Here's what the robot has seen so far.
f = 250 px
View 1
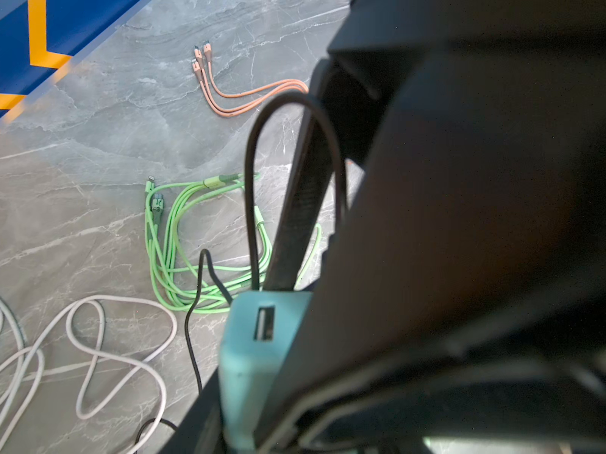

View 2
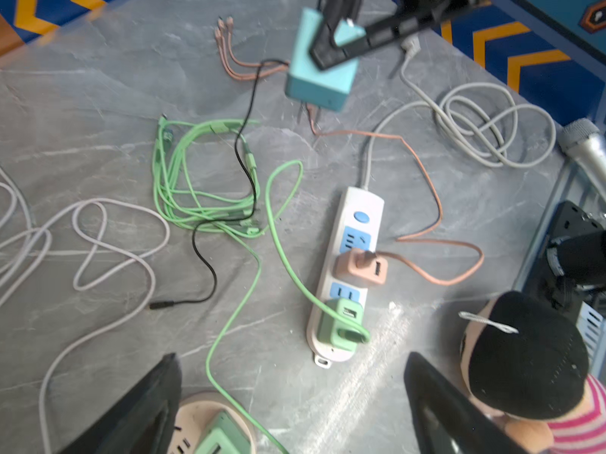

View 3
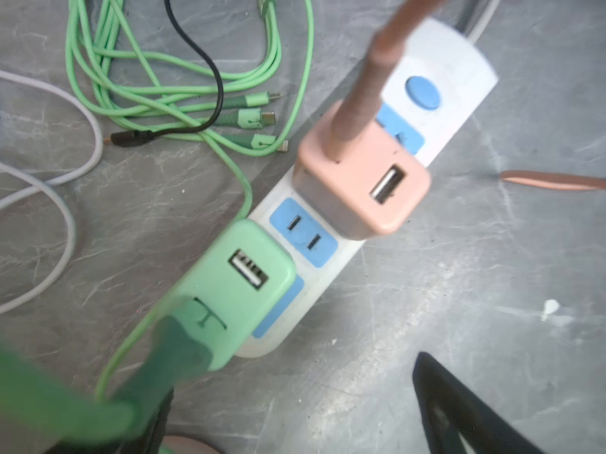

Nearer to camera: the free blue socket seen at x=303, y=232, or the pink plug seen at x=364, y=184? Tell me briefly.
Closer: the pink plug
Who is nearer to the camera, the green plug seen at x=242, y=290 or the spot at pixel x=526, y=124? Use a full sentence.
It looks like the green plug seen at x=242, y=290 is nearer.
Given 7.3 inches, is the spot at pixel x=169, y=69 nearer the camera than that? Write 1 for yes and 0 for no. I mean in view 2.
0
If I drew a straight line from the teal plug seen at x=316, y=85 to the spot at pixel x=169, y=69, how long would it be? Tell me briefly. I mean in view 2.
It's about 12.7 inches.
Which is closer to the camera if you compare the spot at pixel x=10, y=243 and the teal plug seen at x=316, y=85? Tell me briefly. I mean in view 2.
The teal plug seen at x=316, y=85.
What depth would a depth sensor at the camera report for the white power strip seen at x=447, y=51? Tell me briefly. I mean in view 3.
I'd estimate 5.3 inches.
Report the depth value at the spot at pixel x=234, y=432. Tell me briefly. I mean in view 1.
2.6 inches, roughly.
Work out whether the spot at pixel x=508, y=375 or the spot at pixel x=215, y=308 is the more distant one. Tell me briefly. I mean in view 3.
The farther one is the spot at pixel x=508, y=375.
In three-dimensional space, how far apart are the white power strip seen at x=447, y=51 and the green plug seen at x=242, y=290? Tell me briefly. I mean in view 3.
That's roughly 6.0 inches.
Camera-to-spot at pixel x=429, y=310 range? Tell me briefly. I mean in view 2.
12.9 inches or so.
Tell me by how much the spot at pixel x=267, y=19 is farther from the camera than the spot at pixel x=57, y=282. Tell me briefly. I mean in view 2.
I'd say 6.6 inches.
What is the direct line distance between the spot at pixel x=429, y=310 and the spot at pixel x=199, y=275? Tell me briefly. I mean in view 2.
I'd say 11.2 inches.
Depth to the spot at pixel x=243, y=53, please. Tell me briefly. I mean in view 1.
I'd say 14.3 inches.
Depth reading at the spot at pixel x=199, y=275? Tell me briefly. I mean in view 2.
It's 11.4 inches away.
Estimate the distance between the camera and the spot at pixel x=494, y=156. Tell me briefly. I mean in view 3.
Close to 6.3 inches.
